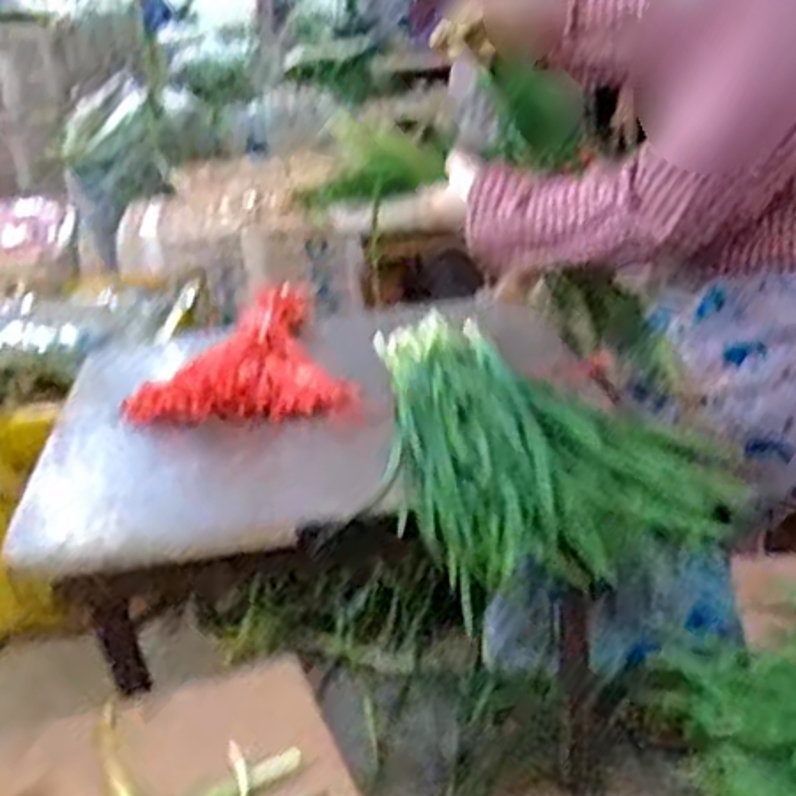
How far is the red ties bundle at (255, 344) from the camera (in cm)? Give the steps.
Endpoints: (123, 401), (359, 401)
Real size ≈ 28.3 cm
Size in the image = 359 − 123 = 236 px
Focal length ≈ 1100 px
Depth = focal length × real size / size in the image = 1100 × 28.3 / 236 = 131.9 cm
